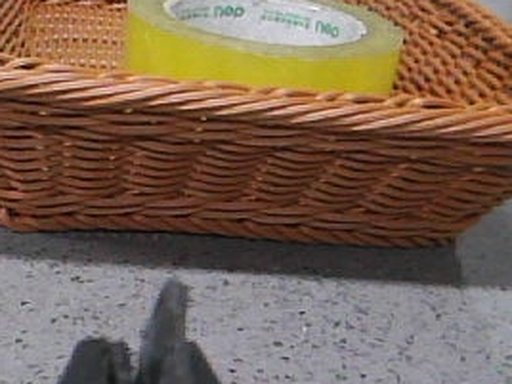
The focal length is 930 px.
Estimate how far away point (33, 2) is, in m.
0.564
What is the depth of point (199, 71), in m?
0.338
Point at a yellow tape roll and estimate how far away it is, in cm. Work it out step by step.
Pixel: (193, 31)
Endpoints: (126, 24), (400, 48)
Apparent span = √((400 - 126)² + (48 - 24)²) = 275 px
Real span ≈ 10.5 cm
Distance = focal length · real span / apparent span = 930 · 10.5 / 275 = 35.5 cm
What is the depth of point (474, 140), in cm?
29.1
